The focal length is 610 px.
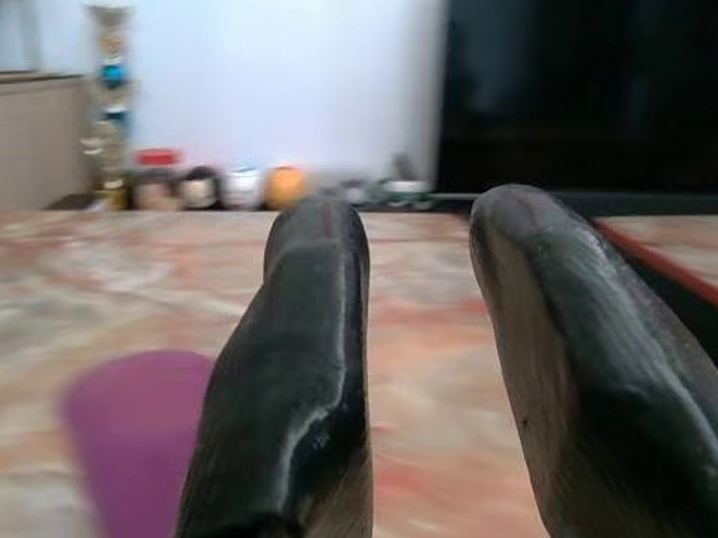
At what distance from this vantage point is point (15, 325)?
1.694 ft

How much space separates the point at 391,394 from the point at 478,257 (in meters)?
0.330

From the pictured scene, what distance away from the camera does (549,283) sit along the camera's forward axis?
71 millimetres

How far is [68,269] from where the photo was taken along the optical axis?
2.154 feet

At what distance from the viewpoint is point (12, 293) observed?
58.3 cm

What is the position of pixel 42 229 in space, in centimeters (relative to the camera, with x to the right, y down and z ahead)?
(-43.6, -5.6, 81.9)

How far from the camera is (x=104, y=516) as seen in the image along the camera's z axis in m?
0.251

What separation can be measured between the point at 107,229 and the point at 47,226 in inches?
3.33

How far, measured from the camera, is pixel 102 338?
496 mm

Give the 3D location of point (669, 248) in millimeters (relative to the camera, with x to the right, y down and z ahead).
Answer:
(403, -27, 772)

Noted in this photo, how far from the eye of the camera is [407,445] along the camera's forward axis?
0.364 metres

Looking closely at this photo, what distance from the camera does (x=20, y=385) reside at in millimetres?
429

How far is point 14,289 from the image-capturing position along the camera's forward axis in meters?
0.595

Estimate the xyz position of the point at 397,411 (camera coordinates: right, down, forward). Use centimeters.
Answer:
(2.5, 9.3, 39.9)
